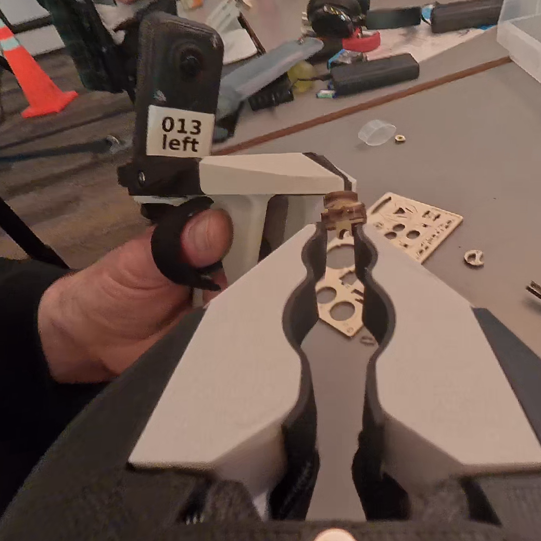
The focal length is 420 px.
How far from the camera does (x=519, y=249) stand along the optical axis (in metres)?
0.328

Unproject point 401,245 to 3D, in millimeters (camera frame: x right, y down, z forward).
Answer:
(126, -23, 372)

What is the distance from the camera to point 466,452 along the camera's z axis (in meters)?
0.061

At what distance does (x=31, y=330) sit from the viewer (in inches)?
11.89

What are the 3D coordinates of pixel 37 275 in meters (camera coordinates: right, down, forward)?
(-0.152, 0.003, 0.320)

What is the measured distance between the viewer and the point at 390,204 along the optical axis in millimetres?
419

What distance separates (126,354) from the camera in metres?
0.266

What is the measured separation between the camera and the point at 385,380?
74mm

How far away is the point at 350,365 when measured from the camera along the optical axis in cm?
30.5

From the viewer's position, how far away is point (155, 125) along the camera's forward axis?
26.1 centimetres

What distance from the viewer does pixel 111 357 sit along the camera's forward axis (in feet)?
0.892
